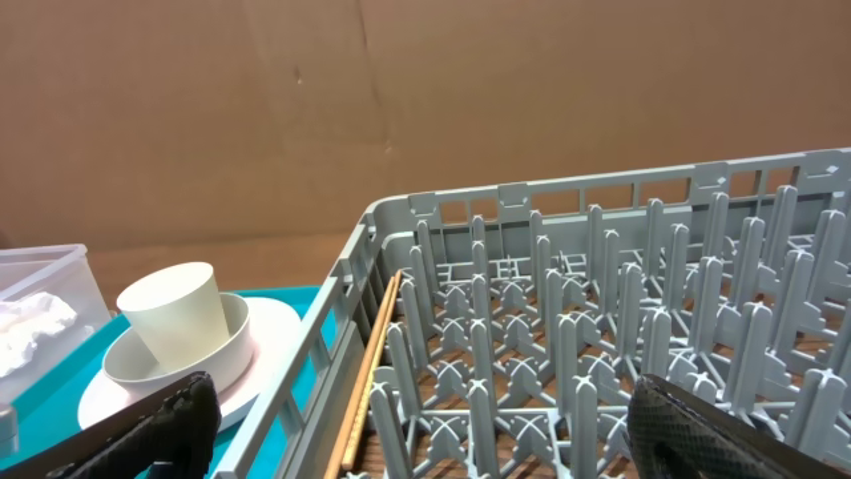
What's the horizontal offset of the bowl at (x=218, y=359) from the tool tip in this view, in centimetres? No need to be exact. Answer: 17 left
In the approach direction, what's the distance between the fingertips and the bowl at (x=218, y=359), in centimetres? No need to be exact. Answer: 20
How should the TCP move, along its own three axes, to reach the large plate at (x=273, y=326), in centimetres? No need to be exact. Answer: 15 left, then 18 down, then 27 forward
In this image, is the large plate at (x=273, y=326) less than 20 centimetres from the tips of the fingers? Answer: no
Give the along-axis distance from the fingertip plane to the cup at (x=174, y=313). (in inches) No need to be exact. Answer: 9
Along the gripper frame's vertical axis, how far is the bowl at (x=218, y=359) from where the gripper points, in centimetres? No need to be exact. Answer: 16 down
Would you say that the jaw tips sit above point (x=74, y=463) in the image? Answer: yes
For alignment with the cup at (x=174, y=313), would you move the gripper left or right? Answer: left
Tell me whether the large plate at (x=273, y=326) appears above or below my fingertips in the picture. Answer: above
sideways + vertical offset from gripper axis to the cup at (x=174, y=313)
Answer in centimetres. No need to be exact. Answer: 20 left, then 13 down
